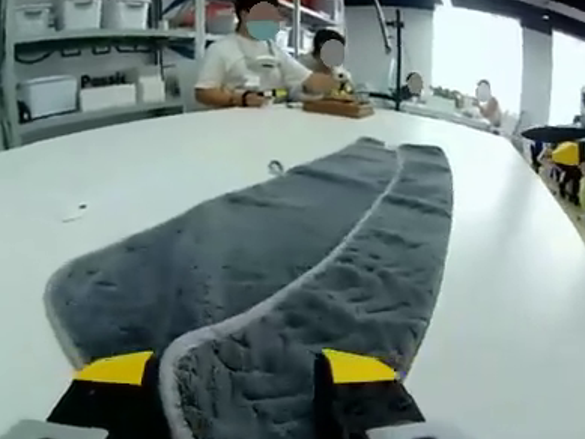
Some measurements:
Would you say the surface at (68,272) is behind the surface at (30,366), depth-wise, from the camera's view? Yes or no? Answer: yes
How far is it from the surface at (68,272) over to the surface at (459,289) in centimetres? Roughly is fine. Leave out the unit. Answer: 31
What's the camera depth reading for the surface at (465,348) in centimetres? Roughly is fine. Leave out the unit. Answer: 18
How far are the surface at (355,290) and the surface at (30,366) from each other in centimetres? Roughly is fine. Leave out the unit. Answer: 21
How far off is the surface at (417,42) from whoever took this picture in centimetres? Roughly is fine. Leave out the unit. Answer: 515
